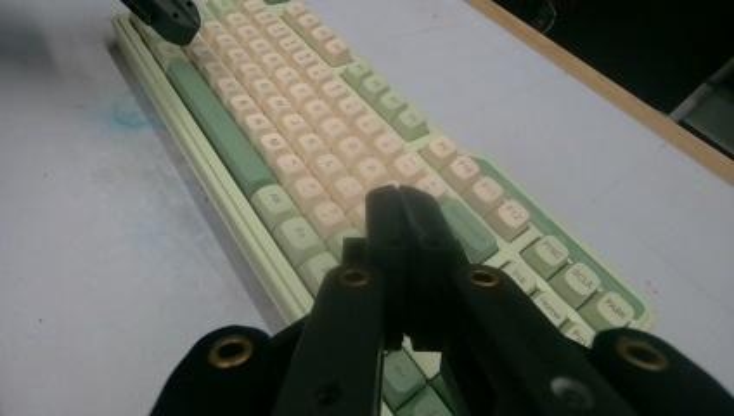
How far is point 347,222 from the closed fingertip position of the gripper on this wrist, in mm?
79

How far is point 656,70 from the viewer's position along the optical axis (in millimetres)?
1411

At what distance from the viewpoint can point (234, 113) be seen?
0.735 feet

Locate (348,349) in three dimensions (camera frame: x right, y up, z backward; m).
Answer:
(-0.003, -0.021, -0.056)

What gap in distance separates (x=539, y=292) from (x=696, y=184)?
256 millimetres

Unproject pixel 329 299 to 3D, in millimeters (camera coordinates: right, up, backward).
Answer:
(-6, -16, -67)

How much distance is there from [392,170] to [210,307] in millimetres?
119

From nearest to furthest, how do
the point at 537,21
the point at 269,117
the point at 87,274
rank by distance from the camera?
1. the point at 87,274
2. the point at 269,117
3. the point at 537,21

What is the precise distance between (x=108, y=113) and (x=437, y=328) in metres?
0.255

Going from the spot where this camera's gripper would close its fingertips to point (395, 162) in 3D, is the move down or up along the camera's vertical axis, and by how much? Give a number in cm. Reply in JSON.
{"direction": "up", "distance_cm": 3.2}

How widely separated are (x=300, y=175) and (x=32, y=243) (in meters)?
0.132

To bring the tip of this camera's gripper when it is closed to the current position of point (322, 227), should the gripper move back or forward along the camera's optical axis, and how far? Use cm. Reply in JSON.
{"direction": "forward", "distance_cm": 7.2}

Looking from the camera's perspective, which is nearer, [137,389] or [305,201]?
[137,389]

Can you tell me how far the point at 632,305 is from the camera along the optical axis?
190 mm

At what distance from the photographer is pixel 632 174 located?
31.6 centimetres

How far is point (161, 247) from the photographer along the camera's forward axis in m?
0.192

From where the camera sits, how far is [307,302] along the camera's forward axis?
0.167m

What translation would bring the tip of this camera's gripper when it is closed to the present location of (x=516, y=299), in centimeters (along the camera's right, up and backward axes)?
(1.8, -1.0, 4.5)

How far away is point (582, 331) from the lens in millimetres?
169

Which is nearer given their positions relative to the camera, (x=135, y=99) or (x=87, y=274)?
(x=87, y=274)

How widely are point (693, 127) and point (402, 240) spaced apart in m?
1.736

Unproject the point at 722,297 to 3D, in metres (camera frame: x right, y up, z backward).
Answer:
(0.239, -0.060, -0.250)

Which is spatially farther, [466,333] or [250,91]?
[250,91]

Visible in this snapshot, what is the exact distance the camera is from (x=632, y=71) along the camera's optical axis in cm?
148.6

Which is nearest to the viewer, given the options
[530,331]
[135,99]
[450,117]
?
[530,331]

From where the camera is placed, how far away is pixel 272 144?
210 millimetres

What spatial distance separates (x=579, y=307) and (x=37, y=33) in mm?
397
